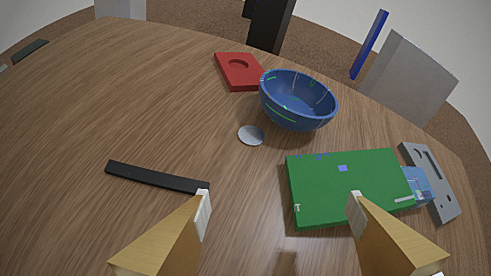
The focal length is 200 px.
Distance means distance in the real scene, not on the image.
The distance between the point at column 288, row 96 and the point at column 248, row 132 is 3 in.
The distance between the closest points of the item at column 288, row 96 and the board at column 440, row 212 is 5 in.
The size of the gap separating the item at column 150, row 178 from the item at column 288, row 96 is 3 in.
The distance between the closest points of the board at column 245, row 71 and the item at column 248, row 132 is 2 in.
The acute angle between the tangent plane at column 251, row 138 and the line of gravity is 90°.
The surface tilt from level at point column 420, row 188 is 0°.
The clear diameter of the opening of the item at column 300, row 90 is 3 in.
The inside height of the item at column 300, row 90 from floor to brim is 1 in.
